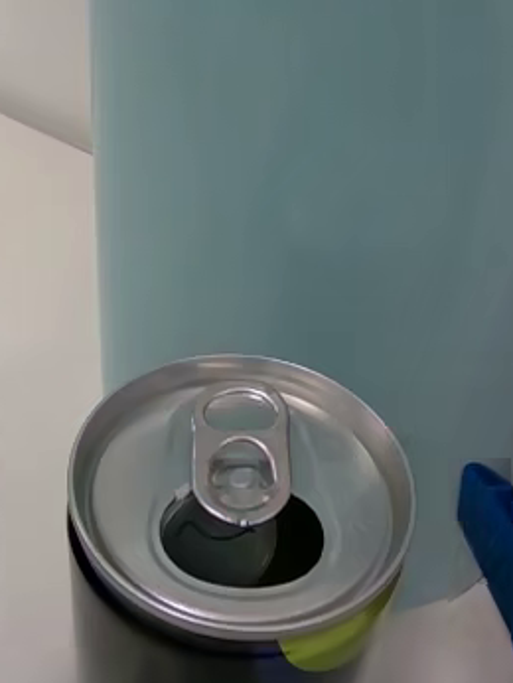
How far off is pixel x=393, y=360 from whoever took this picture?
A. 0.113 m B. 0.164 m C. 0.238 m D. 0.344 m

B

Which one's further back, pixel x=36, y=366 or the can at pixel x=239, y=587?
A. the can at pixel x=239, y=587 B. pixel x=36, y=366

B

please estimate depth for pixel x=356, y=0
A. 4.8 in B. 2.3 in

A

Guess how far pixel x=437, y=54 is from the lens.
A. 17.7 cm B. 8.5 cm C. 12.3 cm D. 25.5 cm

C

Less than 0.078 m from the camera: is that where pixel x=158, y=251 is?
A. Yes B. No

B

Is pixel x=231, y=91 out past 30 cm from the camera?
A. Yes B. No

B

